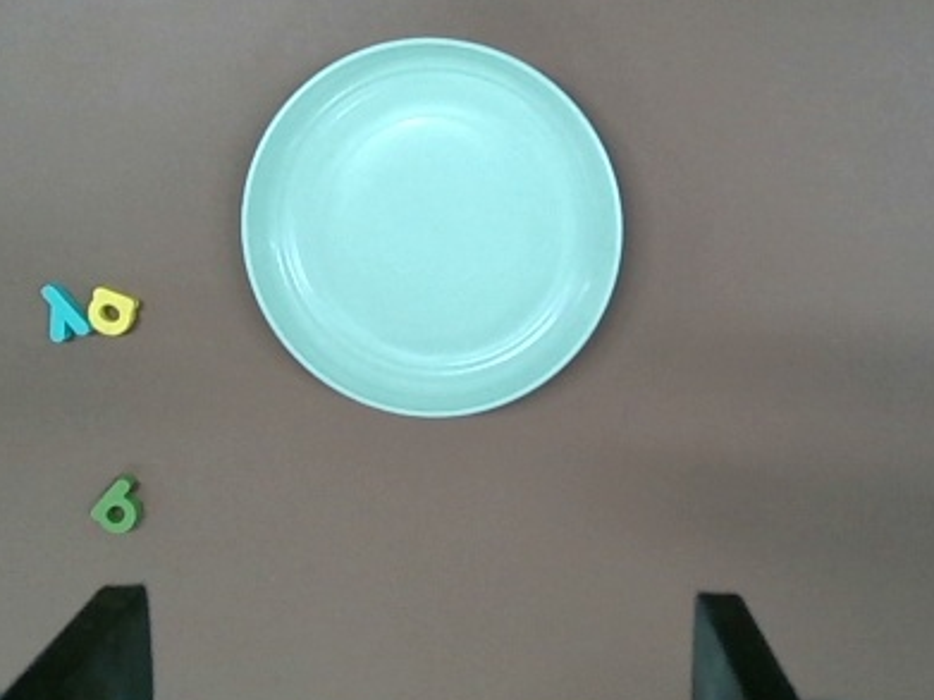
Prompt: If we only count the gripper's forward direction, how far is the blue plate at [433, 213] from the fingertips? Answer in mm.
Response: 345 mm.

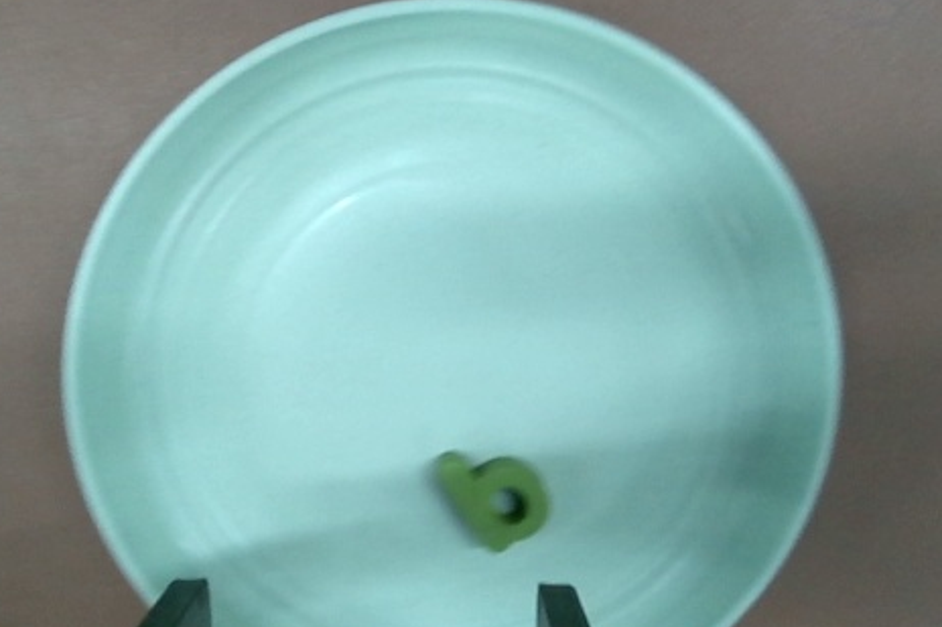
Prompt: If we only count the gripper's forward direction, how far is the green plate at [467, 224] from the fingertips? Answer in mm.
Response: 59 mm.

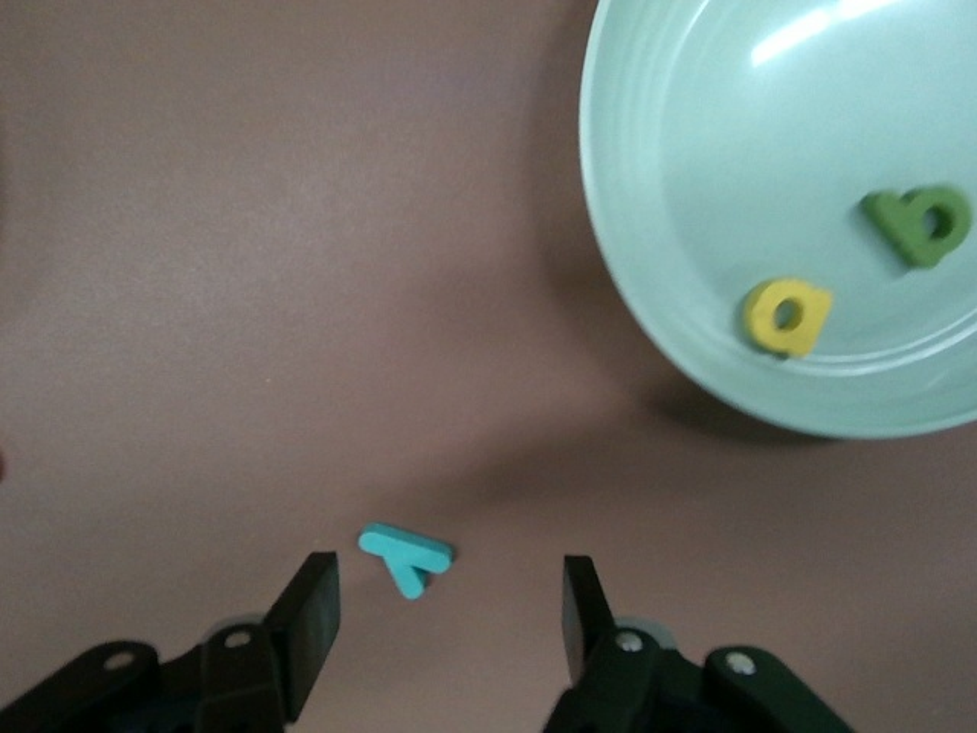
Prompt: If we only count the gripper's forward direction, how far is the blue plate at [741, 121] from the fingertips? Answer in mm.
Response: 43 mm.

